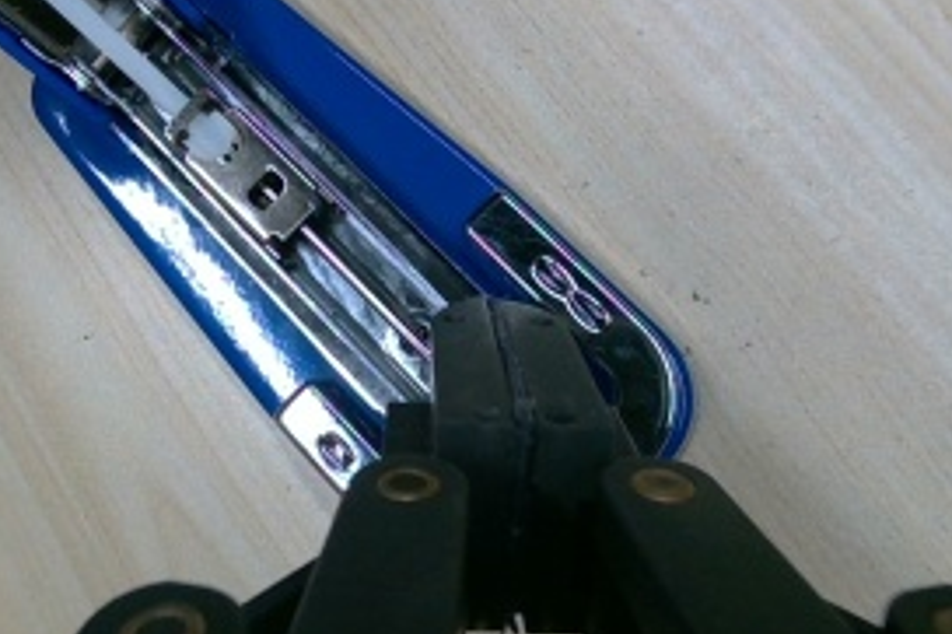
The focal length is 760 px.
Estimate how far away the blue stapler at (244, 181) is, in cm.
13.9
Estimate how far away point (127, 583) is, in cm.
14.3
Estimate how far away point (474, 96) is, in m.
0.141
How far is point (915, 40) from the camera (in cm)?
12.9
